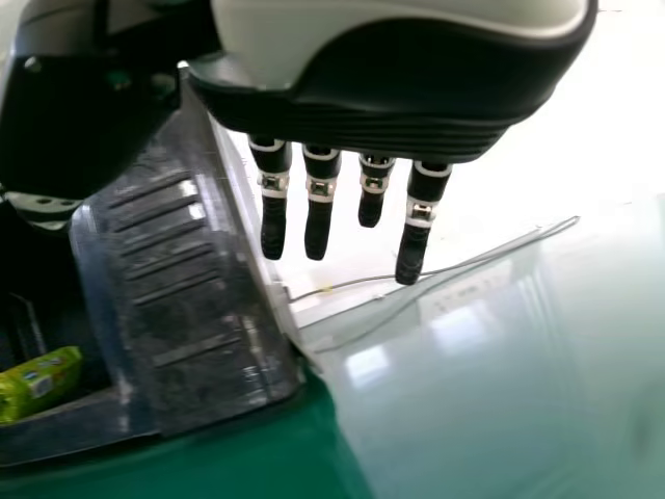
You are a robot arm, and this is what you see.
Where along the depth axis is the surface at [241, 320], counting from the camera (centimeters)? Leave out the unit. 24.0
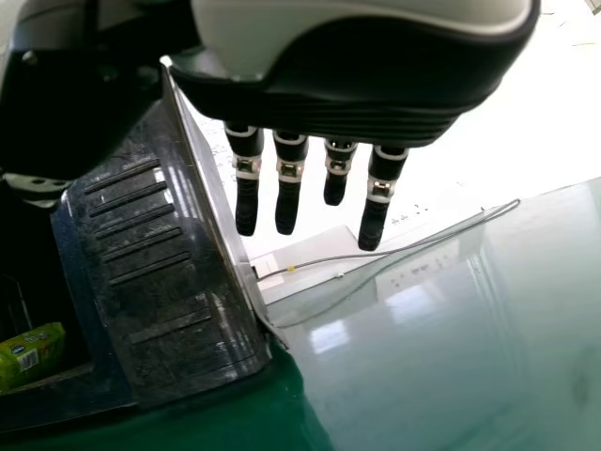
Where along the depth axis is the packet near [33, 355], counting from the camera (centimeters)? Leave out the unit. 27.9
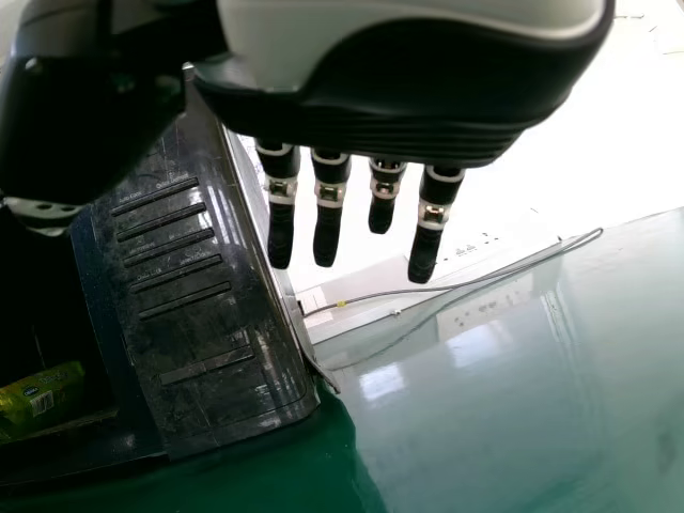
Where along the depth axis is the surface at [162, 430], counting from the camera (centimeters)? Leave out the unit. 20.9
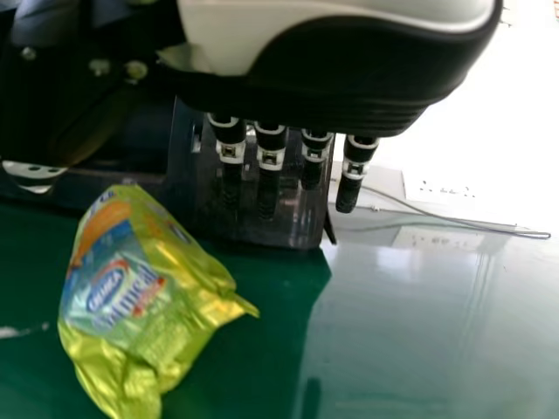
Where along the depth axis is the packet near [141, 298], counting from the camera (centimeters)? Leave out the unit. 8.3
